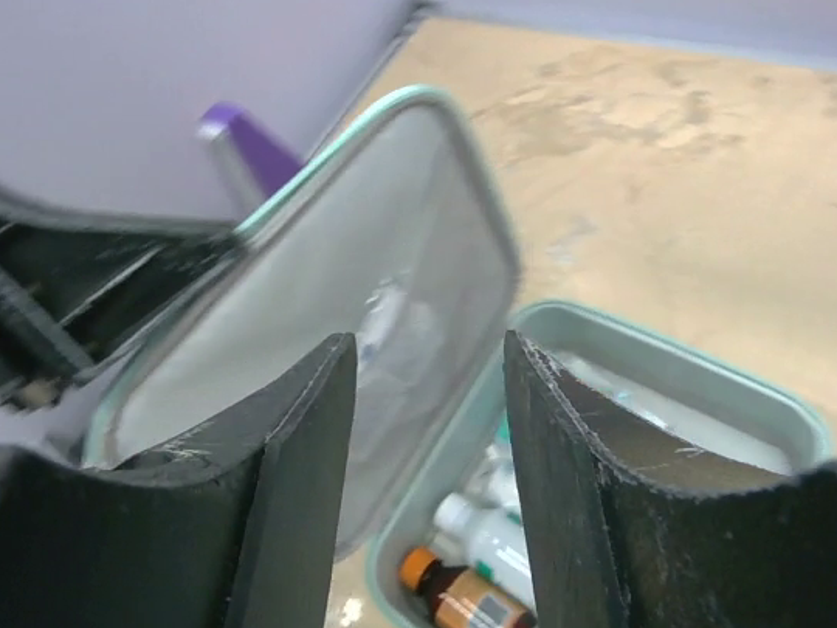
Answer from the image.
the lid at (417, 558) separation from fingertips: 343 millimeters
